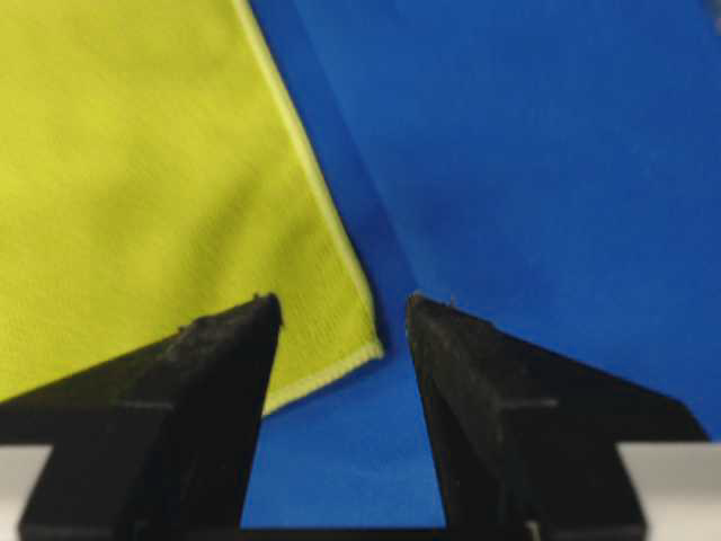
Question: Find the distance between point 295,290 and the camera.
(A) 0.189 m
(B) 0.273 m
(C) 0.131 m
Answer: B

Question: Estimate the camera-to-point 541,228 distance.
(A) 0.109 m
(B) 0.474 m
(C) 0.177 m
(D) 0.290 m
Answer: D

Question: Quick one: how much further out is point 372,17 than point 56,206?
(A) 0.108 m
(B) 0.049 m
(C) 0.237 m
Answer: B

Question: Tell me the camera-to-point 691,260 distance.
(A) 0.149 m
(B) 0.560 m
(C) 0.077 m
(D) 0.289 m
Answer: D

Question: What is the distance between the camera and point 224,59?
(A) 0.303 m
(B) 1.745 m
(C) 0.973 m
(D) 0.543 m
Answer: A

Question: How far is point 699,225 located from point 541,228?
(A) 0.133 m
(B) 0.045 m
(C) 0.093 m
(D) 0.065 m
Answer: D

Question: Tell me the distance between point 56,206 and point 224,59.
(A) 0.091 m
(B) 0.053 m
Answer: A

